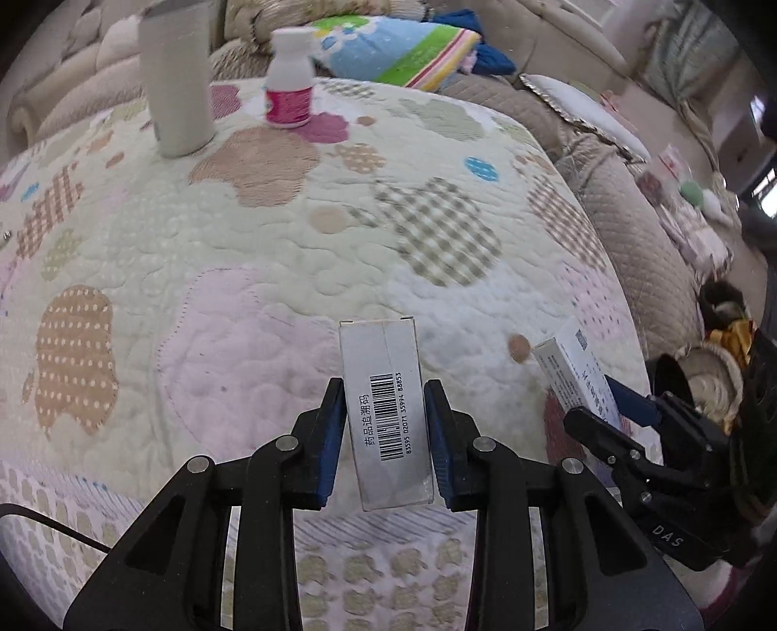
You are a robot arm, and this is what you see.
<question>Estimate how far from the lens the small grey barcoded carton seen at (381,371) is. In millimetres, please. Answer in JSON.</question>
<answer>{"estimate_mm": 102}</answer>
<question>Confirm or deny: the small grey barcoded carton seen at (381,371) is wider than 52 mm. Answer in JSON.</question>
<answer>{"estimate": false}</answer>
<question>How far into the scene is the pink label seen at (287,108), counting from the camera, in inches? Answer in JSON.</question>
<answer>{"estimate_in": 8.9}</answer>
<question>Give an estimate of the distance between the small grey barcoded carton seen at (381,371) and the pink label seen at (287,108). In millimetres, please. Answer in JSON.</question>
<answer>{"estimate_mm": 270}</answer>
